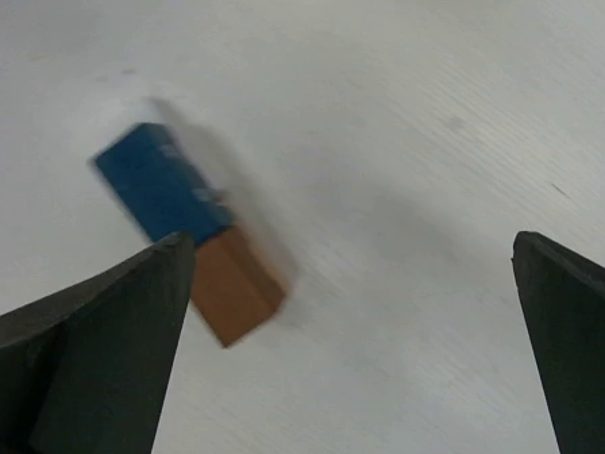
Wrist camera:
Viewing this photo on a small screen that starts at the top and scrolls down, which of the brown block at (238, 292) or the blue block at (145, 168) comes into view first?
the blue block
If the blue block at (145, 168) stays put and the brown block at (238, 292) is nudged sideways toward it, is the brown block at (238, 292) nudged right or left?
left
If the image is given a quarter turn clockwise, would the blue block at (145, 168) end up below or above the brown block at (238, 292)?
above
